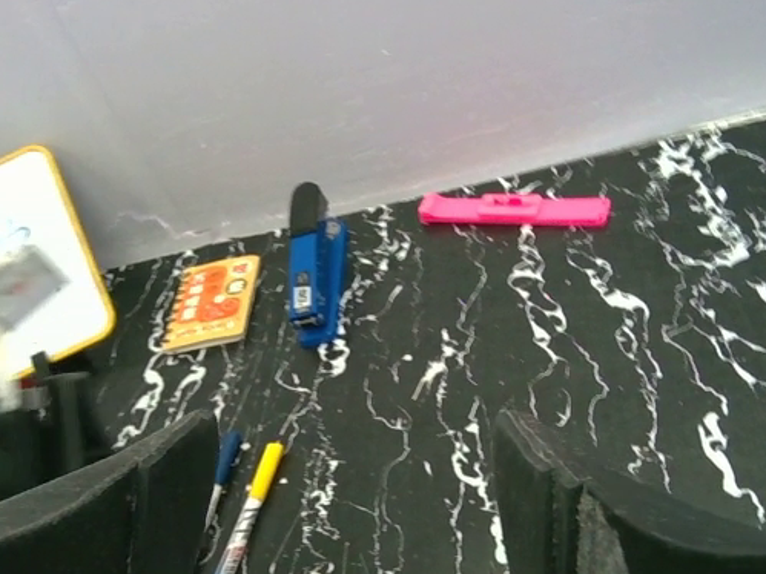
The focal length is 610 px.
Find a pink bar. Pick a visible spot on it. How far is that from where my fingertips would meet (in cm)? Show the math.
Where the fingertips would meet: pixel (354, 422), depth ~ 14.9 cm
Pink bar: pixel (490, 209), depth ~ 50.8 cm
Forward = object depth - fingertip depth = 50.8 - 14.9 = 35.9 cm
Right of the fingertips ~ 9.4 cm
Down from the fingertips ~ -13.8 cm
Straight-line distance = sqrt(forward**2 + right**2 + down**2) = sqrt(35.9**2 + 9.4**2 + (-13.8)**2) = 39.6 cm
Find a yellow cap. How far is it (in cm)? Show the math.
Pixel: (272, 455)
Edges: (255, 498), (277, 443)
Size in the image = sqrt((277 - 255)**2 + (498 - 443)**2) = 59 px
Actual size ~ 4.1 cm
Depth = focal length * actual size / size in the image = 610 * 4.1 / 59 = 42.4 cm
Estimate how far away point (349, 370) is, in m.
0.46
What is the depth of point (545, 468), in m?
0.10
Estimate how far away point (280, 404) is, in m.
0.46
